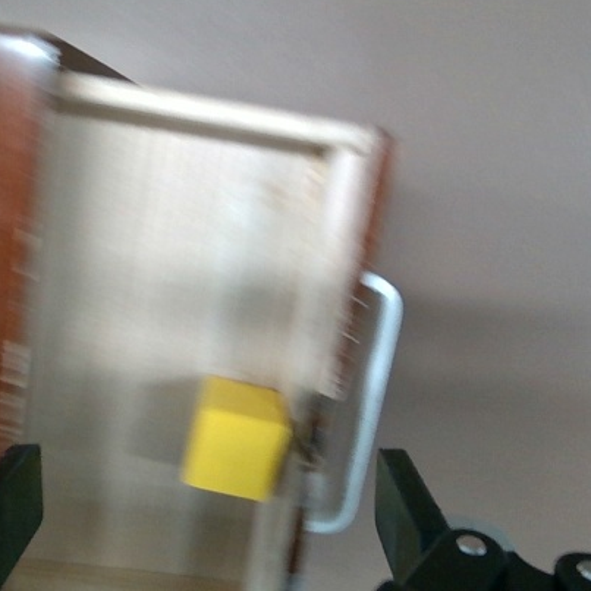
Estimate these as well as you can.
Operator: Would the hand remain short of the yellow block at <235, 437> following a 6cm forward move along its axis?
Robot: yes
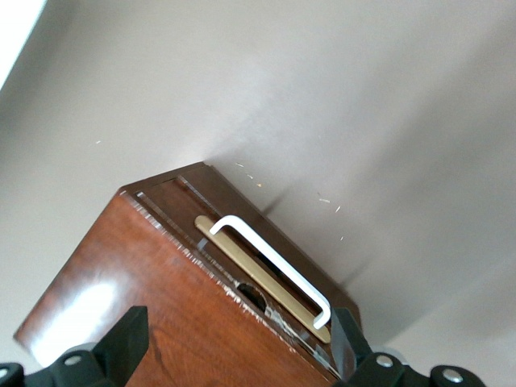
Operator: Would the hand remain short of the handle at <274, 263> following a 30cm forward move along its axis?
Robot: no
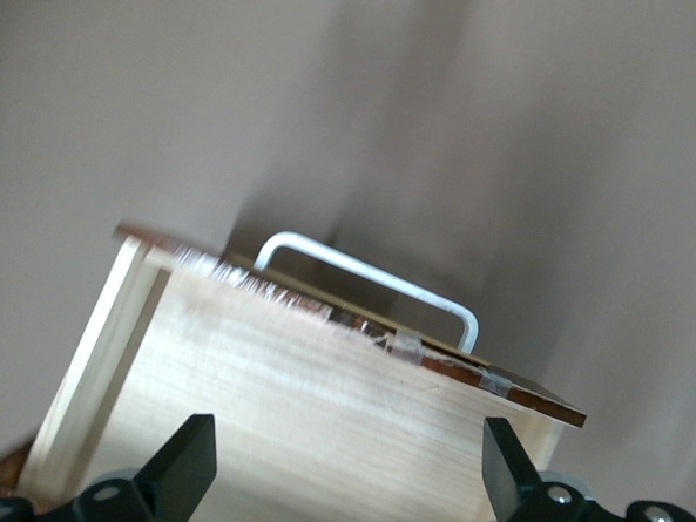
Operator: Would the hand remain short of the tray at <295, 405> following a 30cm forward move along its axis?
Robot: no
